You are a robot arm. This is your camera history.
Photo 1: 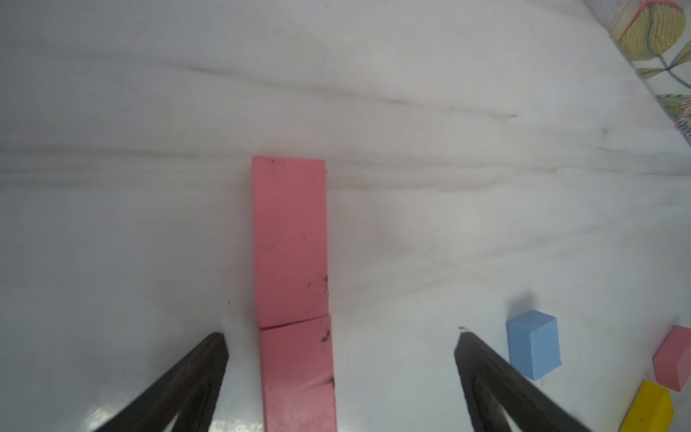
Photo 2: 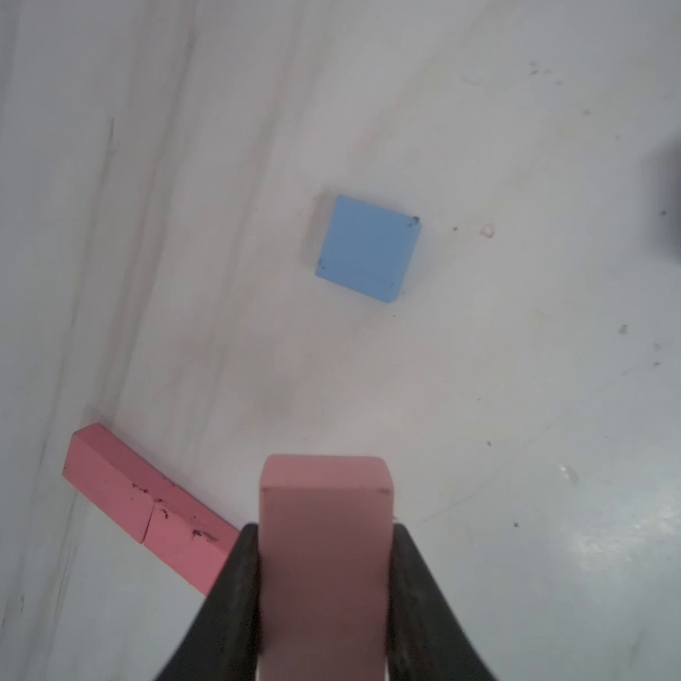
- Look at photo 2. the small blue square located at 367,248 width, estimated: 31 millimeters
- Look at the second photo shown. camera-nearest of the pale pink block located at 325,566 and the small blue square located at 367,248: The pale pink block
